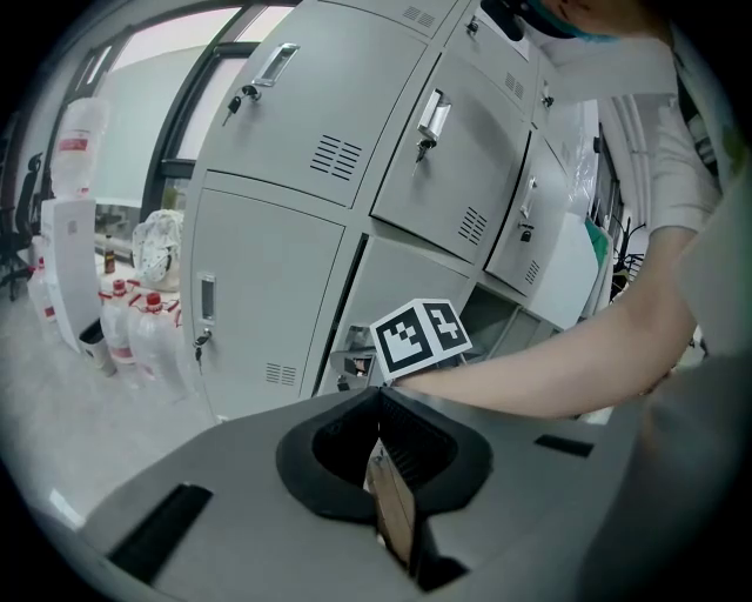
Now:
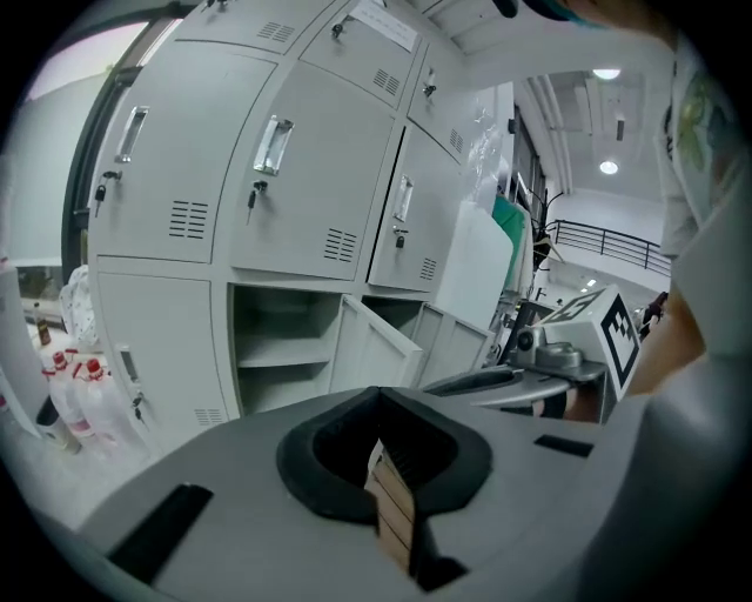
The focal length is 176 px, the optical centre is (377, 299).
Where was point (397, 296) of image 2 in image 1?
[502, 293]
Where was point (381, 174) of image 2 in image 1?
[512, 169]
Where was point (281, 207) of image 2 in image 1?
[436, 172]
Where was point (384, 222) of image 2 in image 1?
[512, 215]
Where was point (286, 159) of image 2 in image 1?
[444, 130]
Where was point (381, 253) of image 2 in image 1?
[505, 243]
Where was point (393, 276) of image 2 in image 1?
[512, 269]
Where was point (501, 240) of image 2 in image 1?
[591, 262]
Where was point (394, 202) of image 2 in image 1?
[522, 198]
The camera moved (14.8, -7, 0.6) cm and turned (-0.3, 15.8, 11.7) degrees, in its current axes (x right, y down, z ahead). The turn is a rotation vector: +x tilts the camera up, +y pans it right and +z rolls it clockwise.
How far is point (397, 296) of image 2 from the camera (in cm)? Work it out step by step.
Match in image 1: (502, 293)
Lens distortion: too large to triangulate
Estimated depth ≈ 50.2 cm
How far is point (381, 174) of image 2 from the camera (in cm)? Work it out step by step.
Match in image 1: (512, 169)
Lens distortion: too large to triangulate
Estimated depth ≈ 35.6 cm
